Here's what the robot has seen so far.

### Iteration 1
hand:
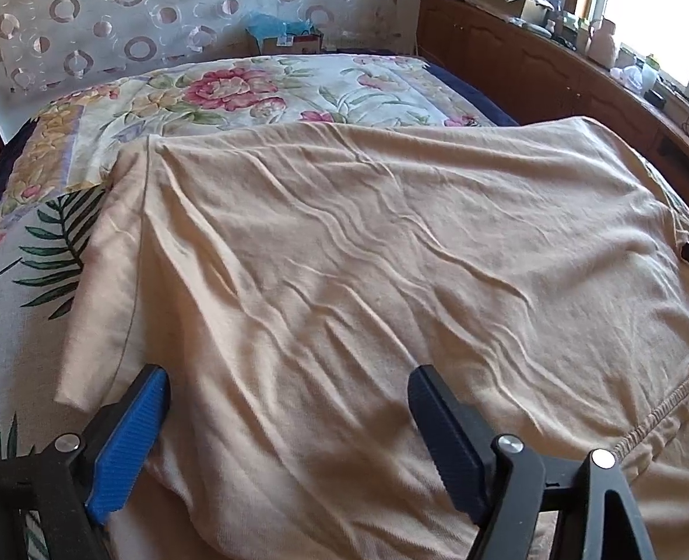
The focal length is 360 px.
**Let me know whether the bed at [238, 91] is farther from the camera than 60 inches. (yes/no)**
no

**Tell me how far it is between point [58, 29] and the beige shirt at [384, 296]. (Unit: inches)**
76.2 inches

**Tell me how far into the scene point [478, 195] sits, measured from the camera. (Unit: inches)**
7.8 inches

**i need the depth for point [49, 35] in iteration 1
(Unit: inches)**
37.6 inches

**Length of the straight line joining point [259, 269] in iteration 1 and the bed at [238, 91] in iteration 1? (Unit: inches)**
35.4 inches


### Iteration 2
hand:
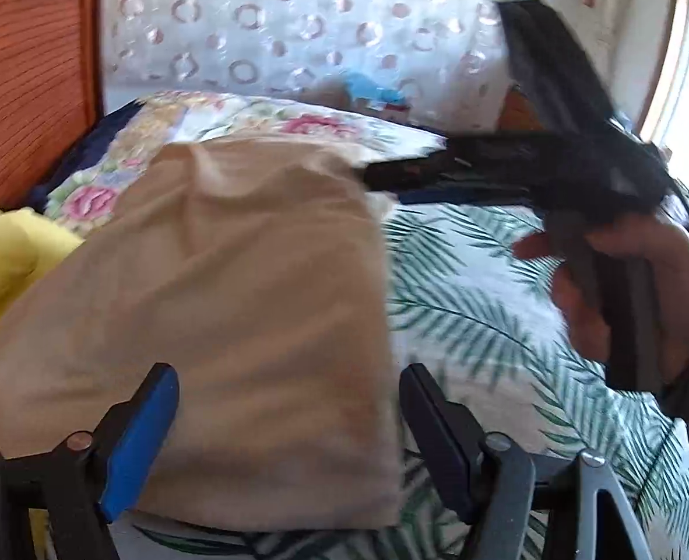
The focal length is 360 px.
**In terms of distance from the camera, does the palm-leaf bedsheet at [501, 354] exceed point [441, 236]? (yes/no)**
no

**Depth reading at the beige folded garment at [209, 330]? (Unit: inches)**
5.2 inches

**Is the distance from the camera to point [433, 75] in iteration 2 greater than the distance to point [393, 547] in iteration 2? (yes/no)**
yes

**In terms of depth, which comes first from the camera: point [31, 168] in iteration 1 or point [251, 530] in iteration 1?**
point [251, 530] in iteration 1

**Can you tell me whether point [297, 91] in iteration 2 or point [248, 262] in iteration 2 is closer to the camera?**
point [248, 262] in iteration 2

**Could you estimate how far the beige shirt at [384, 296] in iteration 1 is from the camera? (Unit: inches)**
5.7 inches

